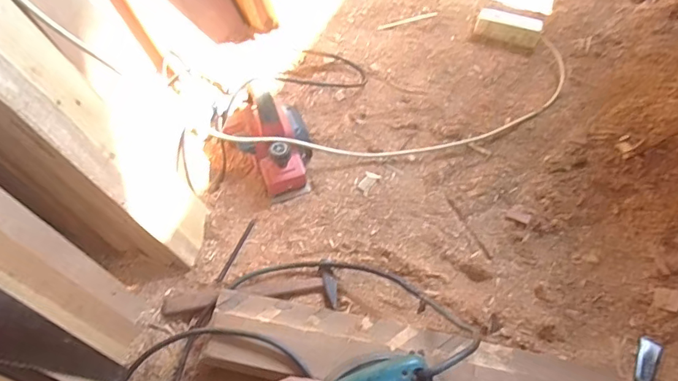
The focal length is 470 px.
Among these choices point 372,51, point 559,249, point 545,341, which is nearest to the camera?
point 545,341

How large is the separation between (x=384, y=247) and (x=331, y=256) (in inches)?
3.82

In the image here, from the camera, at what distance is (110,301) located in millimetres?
691

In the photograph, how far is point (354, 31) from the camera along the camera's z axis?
1.201 meters

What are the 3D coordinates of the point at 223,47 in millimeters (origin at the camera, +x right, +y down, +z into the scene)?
(-277, -343, 1134)

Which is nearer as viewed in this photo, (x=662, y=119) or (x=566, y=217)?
(x=566, y=217)

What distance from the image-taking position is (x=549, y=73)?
1146mm

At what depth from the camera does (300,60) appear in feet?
3.710

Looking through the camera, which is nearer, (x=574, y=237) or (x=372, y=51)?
(x=574, y=237)

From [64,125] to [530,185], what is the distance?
0.809 meters

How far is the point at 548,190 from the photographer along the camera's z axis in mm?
928

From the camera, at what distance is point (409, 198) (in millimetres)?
915

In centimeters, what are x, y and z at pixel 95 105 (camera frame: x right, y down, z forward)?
(-34.8, -12.2, 67.7)

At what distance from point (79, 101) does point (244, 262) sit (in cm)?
36.5

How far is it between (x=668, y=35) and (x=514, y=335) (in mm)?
947

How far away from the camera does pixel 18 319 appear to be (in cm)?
55.8

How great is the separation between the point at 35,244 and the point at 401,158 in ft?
2.132

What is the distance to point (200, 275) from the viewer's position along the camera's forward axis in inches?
32.04

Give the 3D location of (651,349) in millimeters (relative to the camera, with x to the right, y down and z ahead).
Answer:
(502, 256, 760)

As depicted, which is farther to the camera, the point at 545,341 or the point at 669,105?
the point at 669,105

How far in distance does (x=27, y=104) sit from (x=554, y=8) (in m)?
1.279

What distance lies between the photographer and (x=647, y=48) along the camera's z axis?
3.933 feet

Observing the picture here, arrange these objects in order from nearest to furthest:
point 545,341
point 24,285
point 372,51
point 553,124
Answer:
point 24,285 → point 545,341 → point 553,124 → point 372,51
